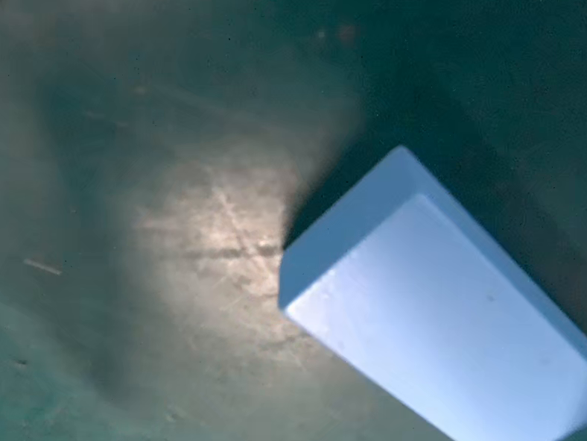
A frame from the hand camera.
What's the camera depth reading for the surface at [97, 273], in mm? Roughly is fine. Format: JSON
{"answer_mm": 97}

Estimate the distance between the camera and the skewed blue block at [448, 310]. [mm] Roughly is fine. Format: JSON
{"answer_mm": 79}

How much distance separates the camera from the surface at [503, 195], in mm? Roughly is fine. Format: JSON
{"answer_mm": 85}

For this image, is the camera closer to the surface at [123, 423] or not, when compared with the surface at [289, 151]? Format: JSON
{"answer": false}

which is nearer, the surface at [221, 92] or the surface at [371, 407]
Format: JSON
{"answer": "surface at [221, 92]"}

Need depth of the surface at [254, 130] from the camera. [mm] Roughly is fine. Format: JSON
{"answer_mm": 80}

Now find how far the skewed blue block at [448, 310] is from the surface at [123, 423]. [mm] Roughly is fine. Format: JSON
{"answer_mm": 84}

